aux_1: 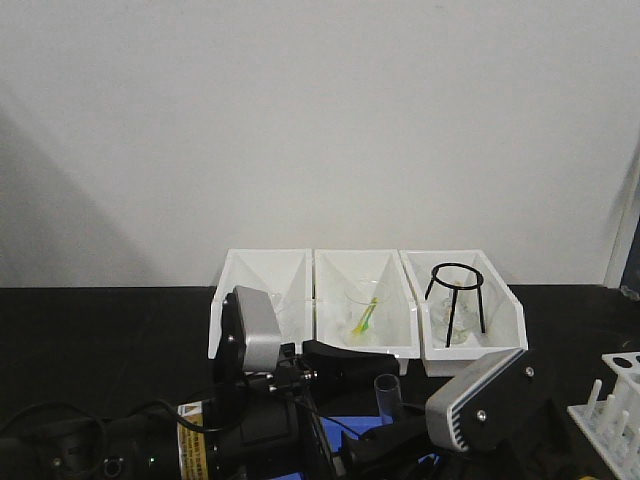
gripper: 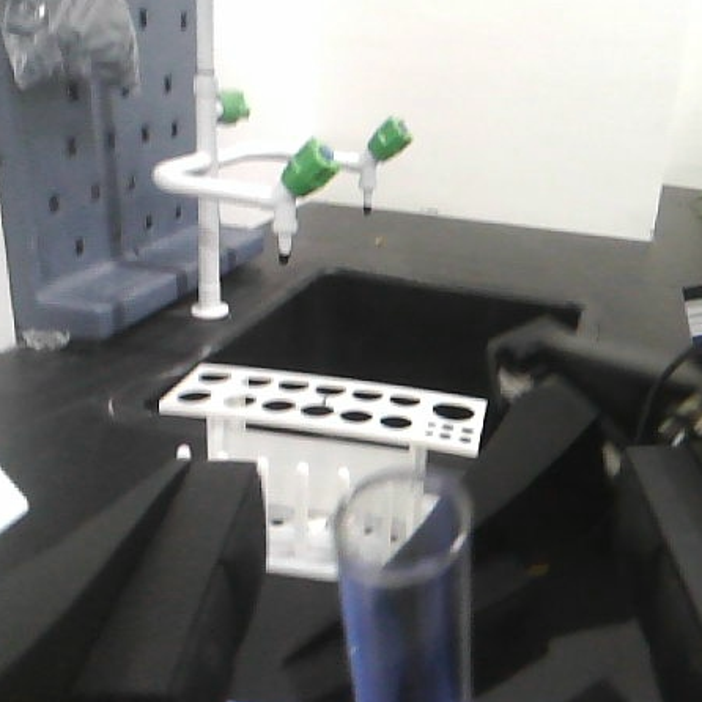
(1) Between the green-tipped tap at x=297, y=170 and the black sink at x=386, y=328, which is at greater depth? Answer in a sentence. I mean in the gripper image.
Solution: The black sink is further away.
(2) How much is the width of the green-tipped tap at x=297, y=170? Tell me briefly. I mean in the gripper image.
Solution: Maybe 3.9 cm.
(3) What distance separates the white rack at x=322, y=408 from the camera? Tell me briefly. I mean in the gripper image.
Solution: 54.8 cm.
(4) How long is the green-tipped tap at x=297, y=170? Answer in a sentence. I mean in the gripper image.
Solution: I'd put the green-tipped tap at x=297, y=170 at 5.6 cm.
